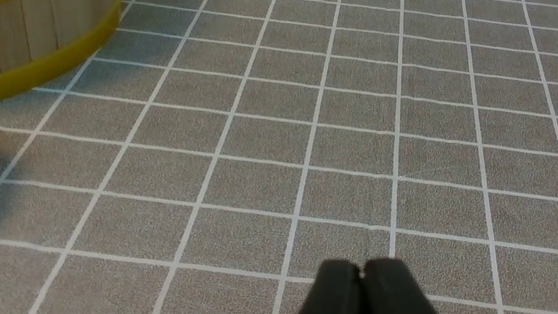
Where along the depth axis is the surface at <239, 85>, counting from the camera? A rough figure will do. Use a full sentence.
From the lens, the surface at <239, 85> is about 18in away.
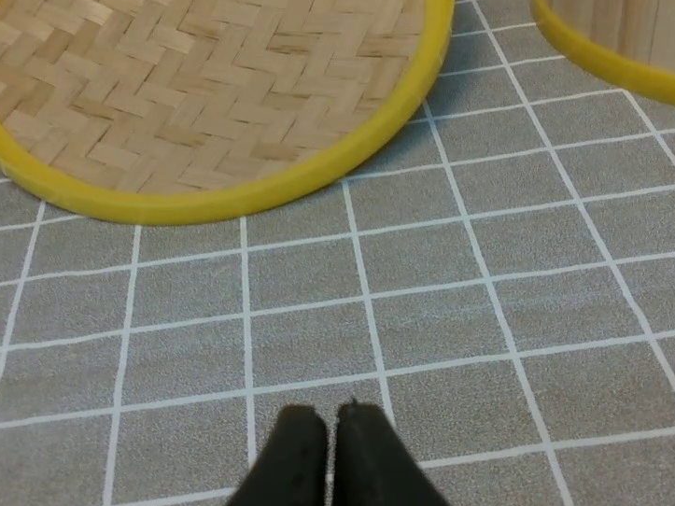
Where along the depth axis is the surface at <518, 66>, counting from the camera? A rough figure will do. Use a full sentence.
From the lens, the surface at <518, 66> is about 18in away.
